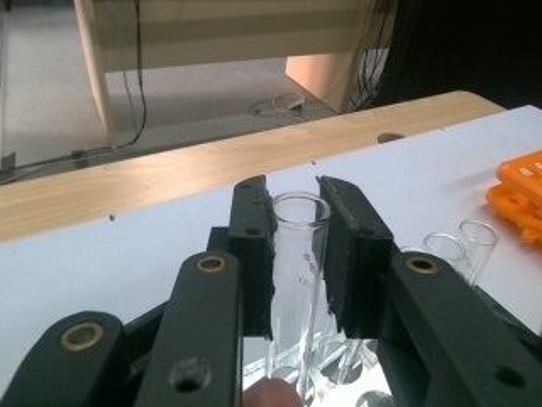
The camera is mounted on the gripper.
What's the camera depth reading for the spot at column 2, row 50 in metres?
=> about 2.28 m
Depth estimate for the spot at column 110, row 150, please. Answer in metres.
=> about 1.54 m
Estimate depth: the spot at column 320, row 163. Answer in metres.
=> about 0.38 m
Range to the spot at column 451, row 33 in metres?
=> about 1.28 m
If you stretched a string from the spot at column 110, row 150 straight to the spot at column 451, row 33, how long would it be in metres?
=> about 1.38 m
